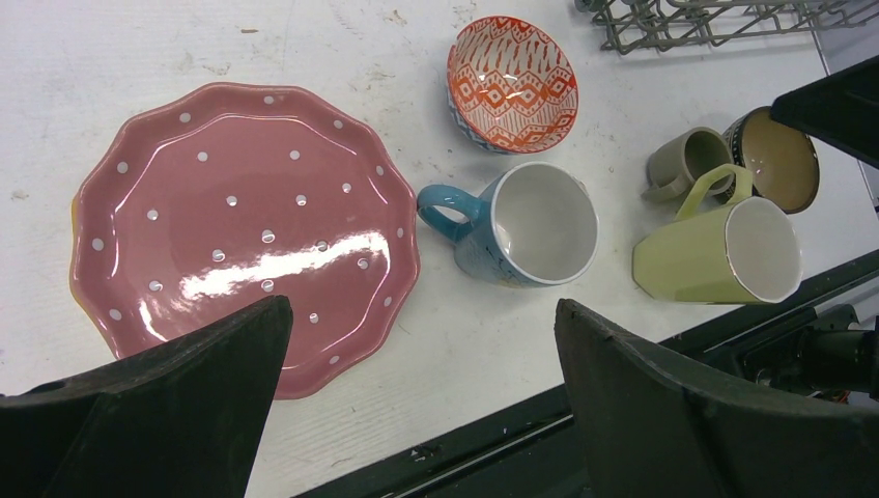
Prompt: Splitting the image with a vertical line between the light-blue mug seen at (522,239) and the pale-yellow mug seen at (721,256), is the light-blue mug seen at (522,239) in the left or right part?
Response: Left.

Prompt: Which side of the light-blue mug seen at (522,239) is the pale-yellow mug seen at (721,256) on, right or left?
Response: Right.

